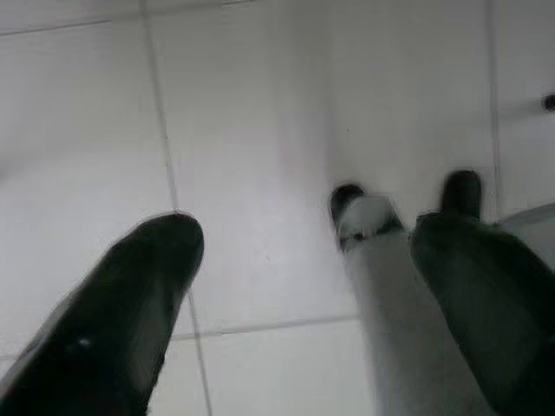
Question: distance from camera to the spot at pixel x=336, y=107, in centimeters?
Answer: Maybe 59.4 centimeters.

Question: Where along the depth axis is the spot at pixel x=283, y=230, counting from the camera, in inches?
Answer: Looks like 23.8 inches.

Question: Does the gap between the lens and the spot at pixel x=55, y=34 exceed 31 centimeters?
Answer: Yep.

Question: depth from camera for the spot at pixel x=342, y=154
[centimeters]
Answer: That's 60.1 centimeters.

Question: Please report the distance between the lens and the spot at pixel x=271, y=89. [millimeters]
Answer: The depth is 584 millimeters.

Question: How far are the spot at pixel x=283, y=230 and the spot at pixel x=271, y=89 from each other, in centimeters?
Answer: Around 23.7 centimeters, point to point.

